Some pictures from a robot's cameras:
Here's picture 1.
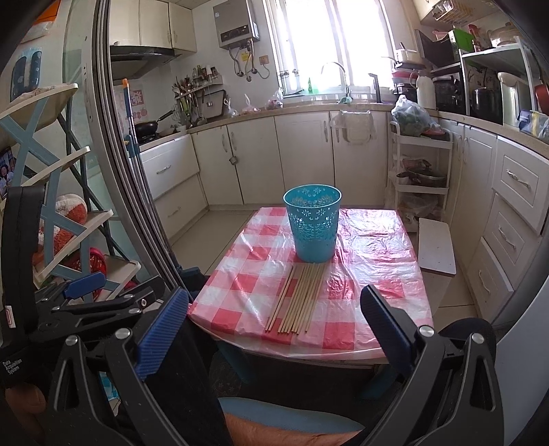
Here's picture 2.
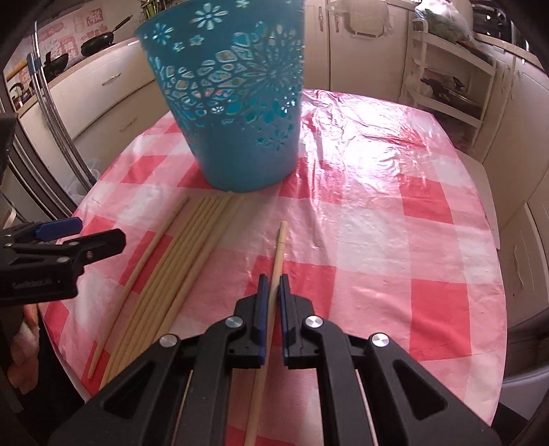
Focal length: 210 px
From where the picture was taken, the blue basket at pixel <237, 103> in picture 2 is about 11 centimeters away.
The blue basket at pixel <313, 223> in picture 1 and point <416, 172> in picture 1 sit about 96 centimeters from each other.
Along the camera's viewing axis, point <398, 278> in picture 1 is 40 centimeters out.
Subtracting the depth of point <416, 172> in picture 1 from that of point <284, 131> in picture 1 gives 33 centimeters.
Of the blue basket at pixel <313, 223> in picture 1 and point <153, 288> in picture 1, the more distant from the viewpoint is the blue basket at pixel <313, 223> in picture 1.
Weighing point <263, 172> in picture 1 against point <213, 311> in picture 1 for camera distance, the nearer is point <213, 311> in picture 1.
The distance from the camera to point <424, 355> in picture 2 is 9 centimeters.
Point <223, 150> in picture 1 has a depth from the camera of 150 centimeters.
